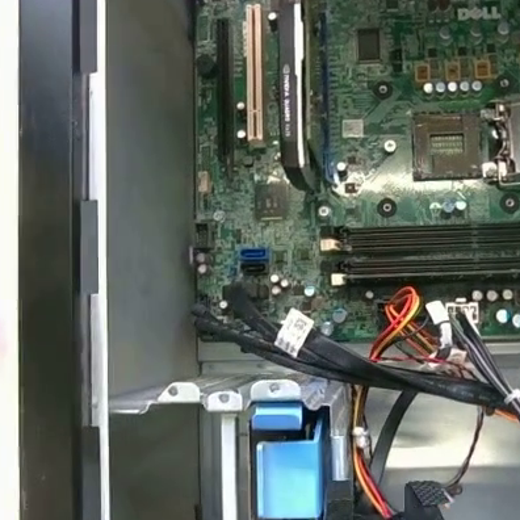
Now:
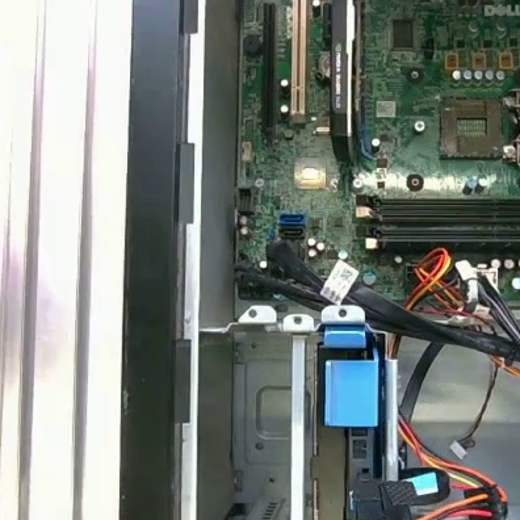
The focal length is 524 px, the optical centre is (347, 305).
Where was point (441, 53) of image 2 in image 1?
[411, 63]
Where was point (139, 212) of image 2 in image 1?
[34, 283]
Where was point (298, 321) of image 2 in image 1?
[225, 399]
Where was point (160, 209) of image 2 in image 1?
[57, 279]
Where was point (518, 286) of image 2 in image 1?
[503, 319]
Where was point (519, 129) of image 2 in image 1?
[499, 144]
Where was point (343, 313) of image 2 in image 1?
[275, 388]
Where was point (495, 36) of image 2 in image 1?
[470, 42]
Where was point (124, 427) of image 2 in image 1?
out of view
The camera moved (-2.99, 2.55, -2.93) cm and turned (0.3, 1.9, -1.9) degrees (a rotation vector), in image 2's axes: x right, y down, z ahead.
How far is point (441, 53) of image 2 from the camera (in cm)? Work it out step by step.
Match in image 1: (411, 63)
Lens distortion: small
Corrected for the turn = (411, 63) rotated by (-0.3, -1.9, 1.9) degrees = (401, 69)
Shift in x = 401 - 441 = -40 px
Pixels from centre = 401 - 347 = 54 px
Depth = (focal length * move right - pixels from centre * move ahead) / shift = (524 * (-2.99) - 54 * (-2.93)) / (-40) = (-1566.76 - (-158.22)) / (-40) = -1408.54 / (-40) = 35.2 cm
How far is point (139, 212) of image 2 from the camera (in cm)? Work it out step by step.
Match in image 1: (34, 283)
Lens distortion: small
Corrected for the turn = (34, 283) rotated by (-0.3, -1.9, 1.9) degrees = (11, 274)
Shift in x = 11 - 139 = -128 px
Pixels from centre = 11 - 347 = -336 px
Depth = (focal length * move right - pixels from centre * move ahead) / shift = (524 * (-2.99) - (-336) * (-2.93)) / (-128) = (-1566.76 - 984.48) / (-128) = -2551.24 / (-128) = 19.9 cm
